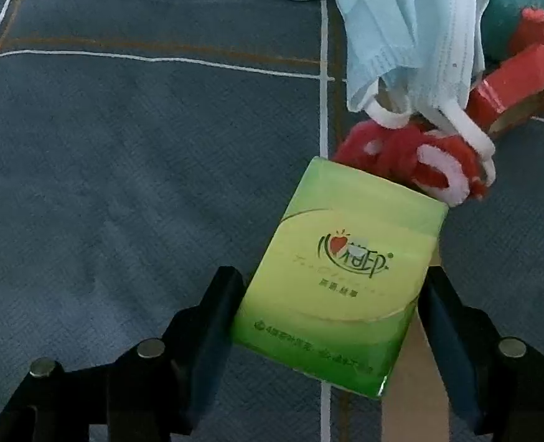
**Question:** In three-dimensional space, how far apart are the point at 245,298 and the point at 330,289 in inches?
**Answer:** About 1 inch.

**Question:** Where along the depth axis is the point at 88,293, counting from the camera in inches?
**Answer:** That's 5 inches.

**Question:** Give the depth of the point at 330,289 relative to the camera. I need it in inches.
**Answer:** That's 4 inches.

